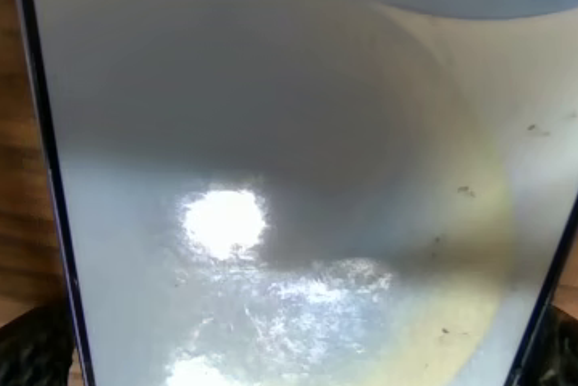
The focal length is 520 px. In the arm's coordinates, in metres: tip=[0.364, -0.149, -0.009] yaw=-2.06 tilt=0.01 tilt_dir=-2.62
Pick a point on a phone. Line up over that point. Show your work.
Phone: at (339, 36)
Where the gripper would land: (273, 335)
Gap right in the picture ≈ 0.008 m
Gap up in the picture ≈ 0.057 m
Picture right, in the arm's axes = (cos(yaw), sin(yaw)) = (cos(-2.06), sin(-2.06)) = (-0.470, -0.883)
Picture up, in the arm's axes = (-sin(yaw), cos(yaw)) = (0.883, -0.470)
Move = gap right * picture right + gap up * picture up = 0.008 * (-0.470, -0.883) + 0.057 * (0.883, -0.470) = (0.047, -0.034) m
Goal = tip + move = (0.364, -0.149) + (0.047, -0.034) = (0.411, -0.183) m
Distance to move = sqrt(0.047^2 + (-0.034)^2) = 0.058 m
Already lined up (within 0.02 m)? 0.058 >= 0.02, so no
